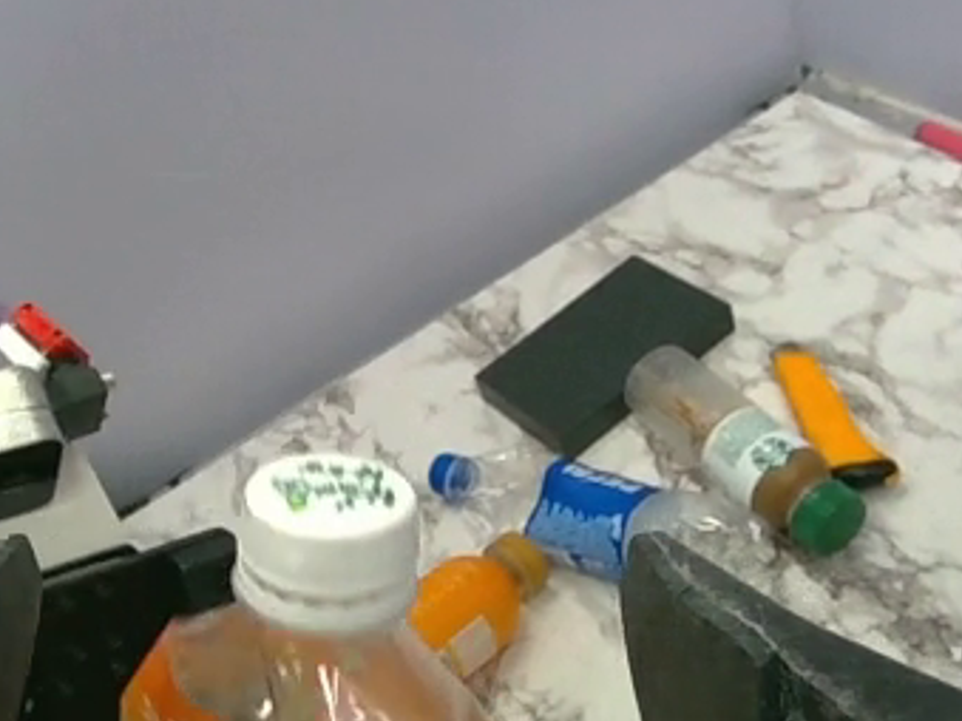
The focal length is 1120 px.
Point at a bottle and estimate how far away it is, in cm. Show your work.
Pixel: (685, 404)
Edges: (633, 368), (855, 535)
Size in pixels = sqrt((855 - 633)**2 + (535 - 368)**2) = 278 px
True size ~ 17.5 cm
Distance = focal length * true size / size in pixels = 1120 * 17.5 / 278 = 70.5 cm
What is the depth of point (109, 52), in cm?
73.3
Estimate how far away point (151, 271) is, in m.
0.826
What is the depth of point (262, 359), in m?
0.909
